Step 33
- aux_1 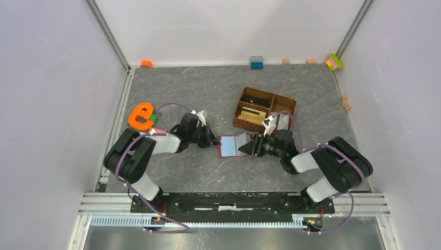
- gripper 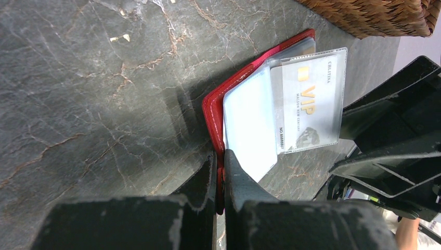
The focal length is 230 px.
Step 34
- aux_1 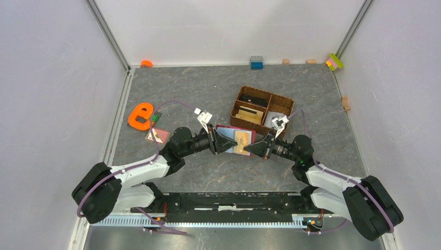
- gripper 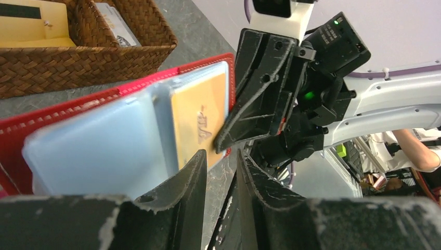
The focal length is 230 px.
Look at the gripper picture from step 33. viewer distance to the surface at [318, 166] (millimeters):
340
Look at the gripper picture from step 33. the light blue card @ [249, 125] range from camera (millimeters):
164
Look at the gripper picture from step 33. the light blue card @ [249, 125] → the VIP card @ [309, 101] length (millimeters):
61
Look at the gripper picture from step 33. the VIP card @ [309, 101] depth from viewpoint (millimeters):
187
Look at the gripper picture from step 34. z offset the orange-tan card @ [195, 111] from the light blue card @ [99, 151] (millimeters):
48
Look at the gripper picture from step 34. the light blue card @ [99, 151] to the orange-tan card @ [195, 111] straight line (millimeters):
67
